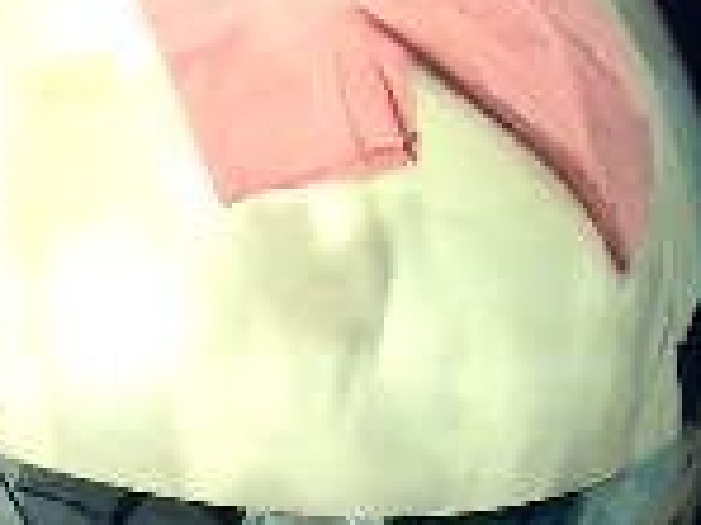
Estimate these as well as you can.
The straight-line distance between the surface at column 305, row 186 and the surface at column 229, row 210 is 6 cm.
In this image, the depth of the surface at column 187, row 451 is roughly 24 cm.
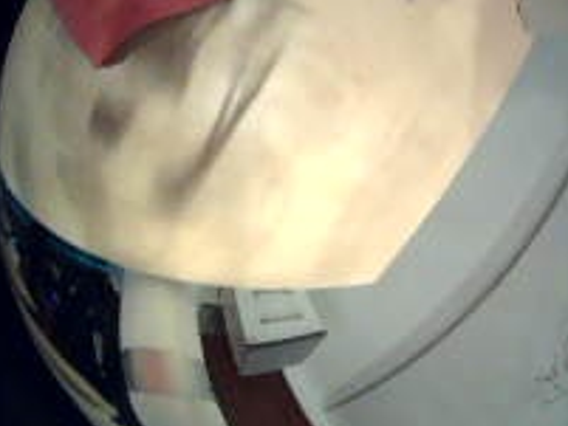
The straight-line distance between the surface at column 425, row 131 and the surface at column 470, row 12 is 16 cm.
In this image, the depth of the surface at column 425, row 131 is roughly 19 cm.
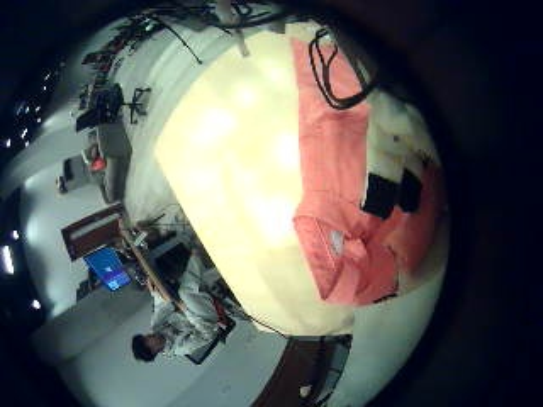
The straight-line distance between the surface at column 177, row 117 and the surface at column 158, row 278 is 98 cm.
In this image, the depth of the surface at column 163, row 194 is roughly 175 cm.
